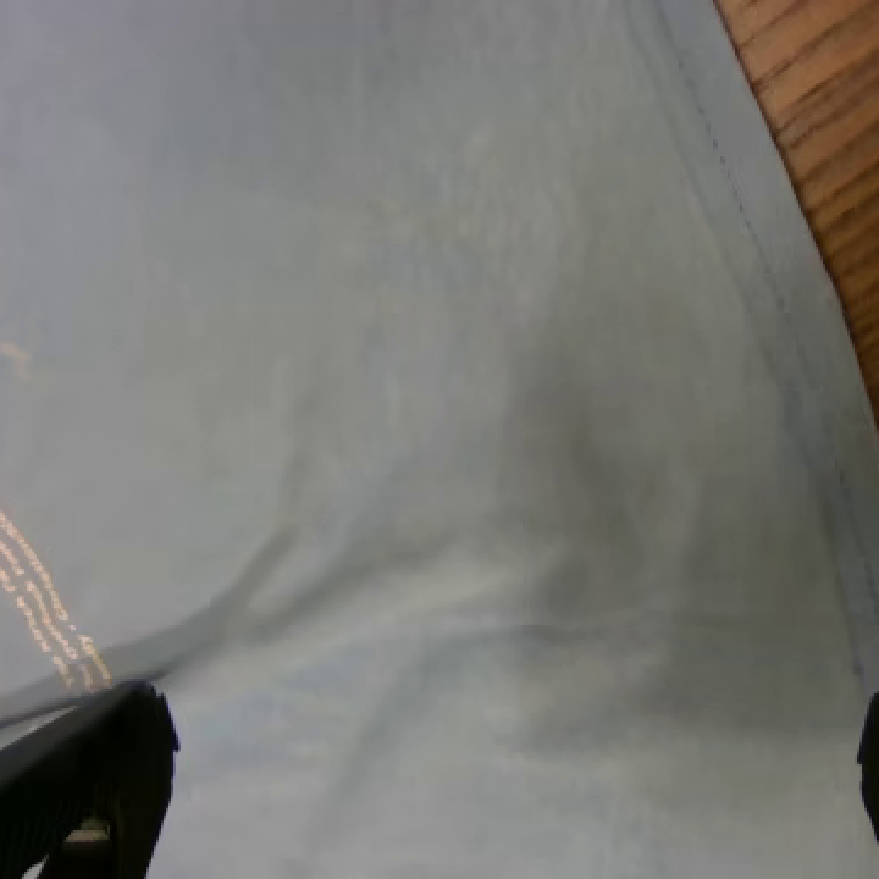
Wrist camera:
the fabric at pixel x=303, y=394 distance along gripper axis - 11.1cm
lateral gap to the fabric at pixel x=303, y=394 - left 5.3cm
